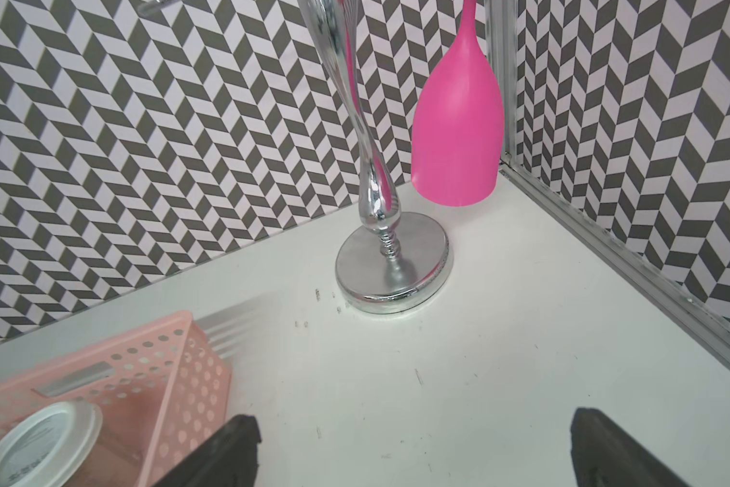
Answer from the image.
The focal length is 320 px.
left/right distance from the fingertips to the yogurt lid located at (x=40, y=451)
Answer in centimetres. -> left by 26.8 cm
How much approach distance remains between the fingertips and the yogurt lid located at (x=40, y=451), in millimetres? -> 86 mm
